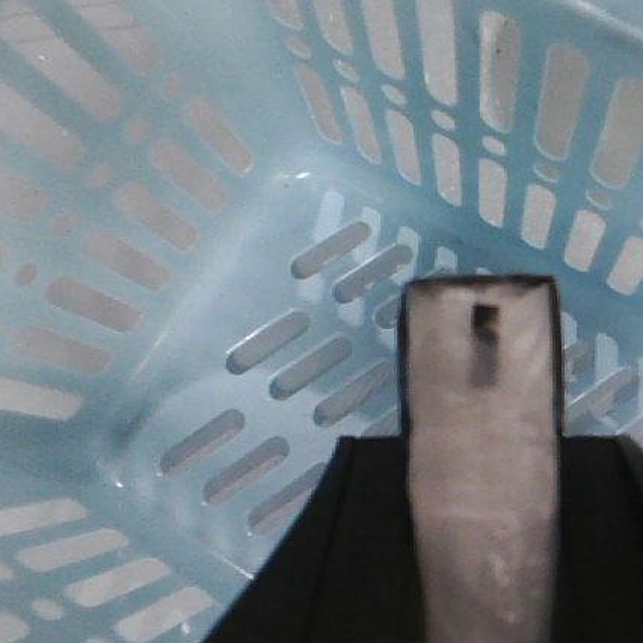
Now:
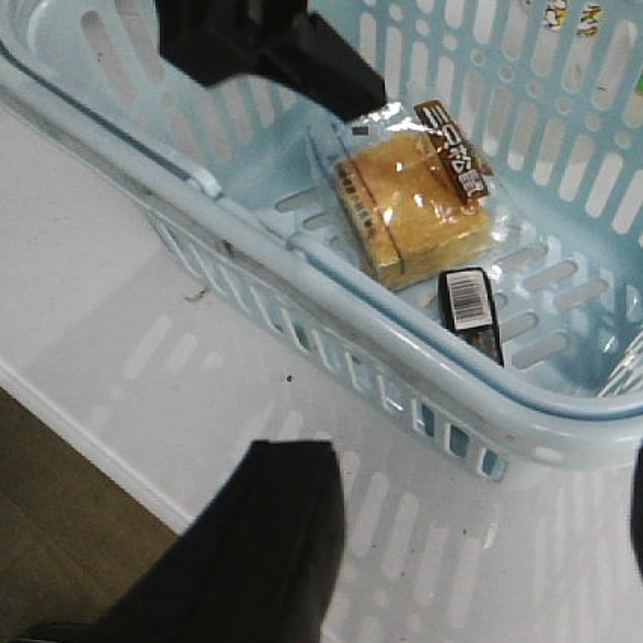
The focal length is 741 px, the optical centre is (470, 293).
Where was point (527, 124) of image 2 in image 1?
[592, 231]
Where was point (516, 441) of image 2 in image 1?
out of view
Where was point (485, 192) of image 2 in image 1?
hidden
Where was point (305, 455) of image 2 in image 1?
on the gripper
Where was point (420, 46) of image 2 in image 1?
[397, 116]
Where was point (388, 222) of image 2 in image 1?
hidden
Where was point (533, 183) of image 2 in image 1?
[608, 288]
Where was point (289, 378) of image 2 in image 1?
hidden
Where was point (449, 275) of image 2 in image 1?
hidden
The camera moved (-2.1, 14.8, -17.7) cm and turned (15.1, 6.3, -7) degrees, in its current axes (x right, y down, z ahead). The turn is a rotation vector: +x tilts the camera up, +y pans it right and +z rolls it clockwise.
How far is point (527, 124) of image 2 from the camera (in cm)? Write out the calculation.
In image 1: (592, 231)
Lens distortion: small
Without the rotation = (592, 231) rotated by (-15.1, -6.3, 7) degrees = (505, 438)
Shift in y = 438 - 124 = 314 px
Pixels from centre = 438 - 293 = 145 px
Depth = (focal length * move down - pixels from centre * move ahead) / shift = (741 * 14.8 - 145 * (-17.7)) / 314 = (10966.8 - (-2566.5)) / 314 = 13533.3 / 314 = 43.1 cm
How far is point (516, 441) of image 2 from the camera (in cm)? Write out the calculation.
In image 1: out of view, so can't triangulate
Depth: about 22.0 cm
